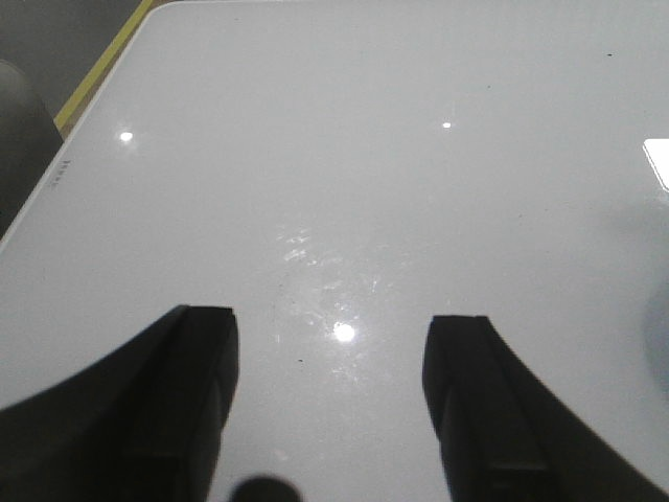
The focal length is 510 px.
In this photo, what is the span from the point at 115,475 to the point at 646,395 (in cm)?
36.5

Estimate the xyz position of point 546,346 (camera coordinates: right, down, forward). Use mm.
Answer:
(152, 86, 371)

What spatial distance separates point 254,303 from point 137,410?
330mm

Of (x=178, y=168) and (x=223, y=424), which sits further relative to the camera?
(x=178, y=168)

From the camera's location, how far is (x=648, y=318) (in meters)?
0.382

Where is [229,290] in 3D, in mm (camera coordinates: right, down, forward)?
(-87, 51, 421)

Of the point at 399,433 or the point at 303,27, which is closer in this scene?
the point at 399,433

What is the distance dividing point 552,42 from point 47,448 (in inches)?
27.97

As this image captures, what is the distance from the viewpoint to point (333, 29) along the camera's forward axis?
708 millimetres

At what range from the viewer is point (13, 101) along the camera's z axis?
658 millimetres

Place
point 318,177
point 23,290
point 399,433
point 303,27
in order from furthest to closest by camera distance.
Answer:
point 303,27
point 318,177
point 23,290
point 399,433

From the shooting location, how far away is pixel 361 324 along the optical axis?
39.2 centimetres

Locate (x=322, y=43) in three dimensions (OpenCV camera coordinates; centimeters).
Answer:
(-1.7, -24.5, 68.3)

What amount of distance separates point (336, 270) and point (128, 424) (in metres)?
0.350

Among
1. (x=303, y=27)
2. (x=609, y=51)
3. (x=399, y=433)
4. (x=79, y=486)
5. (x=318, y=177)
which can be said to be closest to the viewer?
(x=79, y=486)

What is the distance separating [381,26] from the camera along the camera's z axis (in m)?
0.704

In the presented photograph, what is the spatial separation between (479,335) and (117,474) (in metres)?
0.068

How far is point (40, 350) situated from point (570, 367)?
0.390 metres

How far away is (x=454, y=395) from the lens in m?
0.090

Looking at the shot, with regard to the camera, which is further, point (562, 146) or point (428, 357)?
point (562, 146)

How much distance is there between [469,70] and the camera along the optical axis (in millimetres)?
618

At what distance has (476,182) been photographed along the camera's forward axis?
0.490 meters

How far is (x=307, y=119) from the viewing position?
0.573 metres
